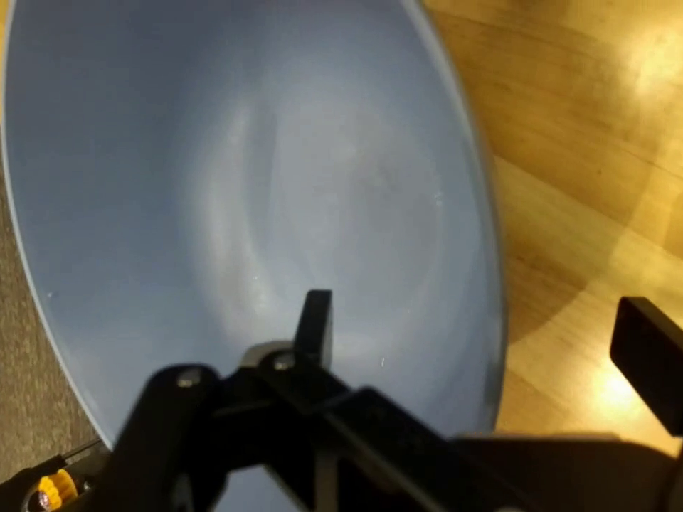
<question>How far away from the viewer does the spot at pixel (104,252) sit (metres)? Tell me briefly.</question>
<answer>Maybe 0.280 m.</answer>
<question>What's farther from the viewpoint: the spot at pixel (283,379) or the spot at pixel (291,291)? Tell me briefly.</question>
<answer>Farther: the spot at pixel (291,291)</answer>
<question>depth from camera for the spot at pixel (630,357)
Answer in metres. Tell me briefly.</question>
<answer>0.144 m or so.</answer>
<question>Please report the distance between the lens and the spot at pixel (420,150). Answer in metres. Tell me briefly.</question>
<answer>Looks like 0.221 m.</answer>
